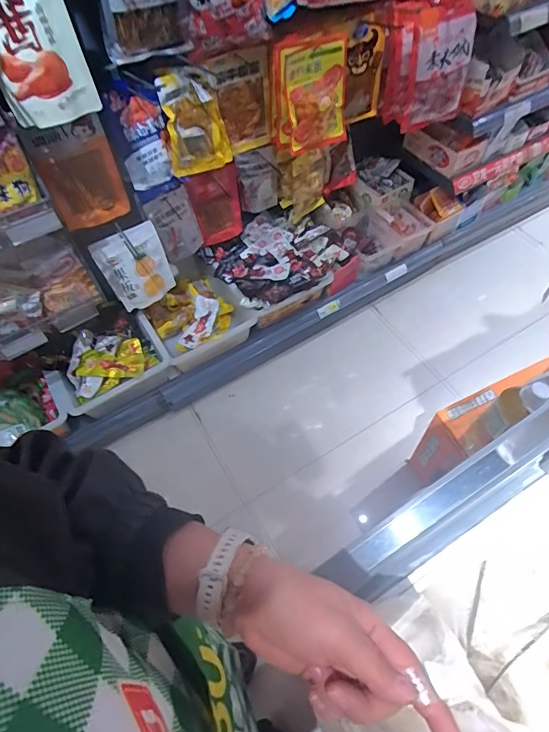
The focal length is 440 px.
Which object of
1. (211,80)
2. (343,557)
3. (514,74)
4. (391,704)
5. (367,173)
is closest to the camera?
(391,704)

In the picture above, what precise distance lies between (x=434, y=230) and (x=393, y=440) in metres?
0.758

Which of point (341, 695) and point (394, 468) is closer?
point (341, 695)

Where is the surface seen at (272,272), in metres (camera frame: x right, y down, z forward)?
(-0.007, -0.290, 1.380)

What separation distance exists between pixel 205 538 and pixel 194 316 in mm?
1188

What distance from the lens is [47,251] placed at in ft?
3.635

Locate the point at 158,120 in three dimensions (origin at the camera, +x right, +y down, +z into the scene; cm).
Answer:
(-26.6, -56.6, 102.3)

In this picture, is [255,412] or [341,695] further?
[255,412]

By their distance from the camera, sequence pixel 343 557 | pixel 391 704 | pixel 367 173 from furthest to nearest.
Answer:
pixel 367 173, pixel 343 557, pixel 391 704

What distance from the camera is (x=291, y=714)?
1054mm

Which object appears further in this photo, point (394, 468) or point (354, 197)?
point (354, 197)

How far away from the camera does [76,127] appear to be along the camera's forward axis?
93.9 cm

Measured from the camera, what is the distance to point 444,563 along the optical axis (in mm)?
755

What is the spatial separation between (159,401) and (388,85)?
112.5cm

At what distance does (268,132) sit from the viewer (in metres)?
1.179

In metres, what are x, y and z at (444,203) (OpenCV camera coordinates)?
(0.574, -0.546, 1.493)

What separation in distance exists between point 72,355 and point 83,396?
0.162m

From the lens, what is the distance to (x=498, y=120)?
1351 millimetres

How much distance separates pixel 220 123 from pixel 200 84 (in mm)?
88

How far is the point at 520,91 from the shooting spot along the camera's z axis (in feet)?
4.265

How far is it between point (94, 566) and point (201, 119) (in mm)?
1059

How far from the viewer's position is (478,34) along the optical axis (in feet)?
3.849

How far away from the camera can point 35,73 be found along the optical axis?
0.764 meters
